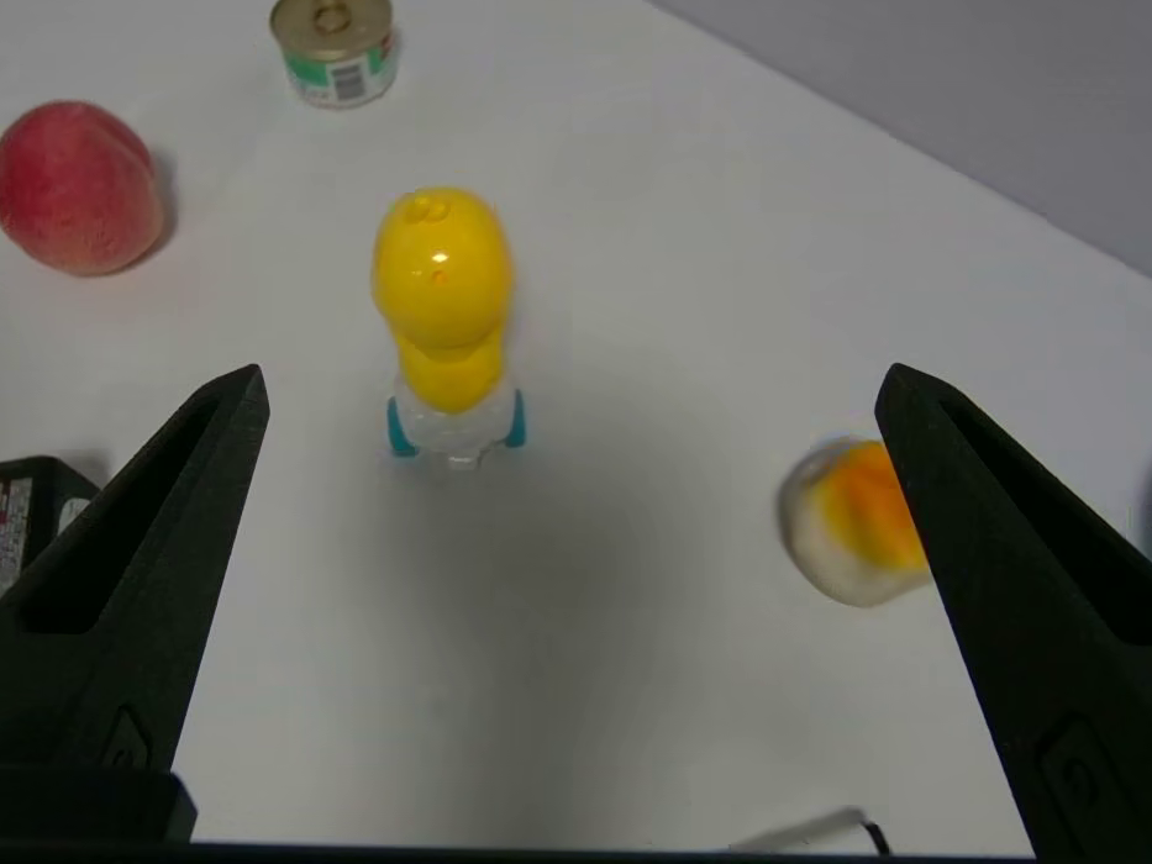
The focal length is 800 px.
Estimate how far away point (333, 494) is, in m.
0.341
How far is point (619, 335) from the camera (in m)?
0.380
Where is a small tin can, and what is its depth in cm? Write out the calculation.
Location: (331, 20)
Edge pixels: (281, 47), (391, 39)
Size in pixels = sqrt((391 - 281)**2 + (47 - 39)**2) = 110 px
Real size ~ 6.0 cm
Distance from the camera = focal length * real size / size in pixels = 800 * 6.0 / 110 = 43.6 cm
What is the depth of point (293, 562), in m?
0.327
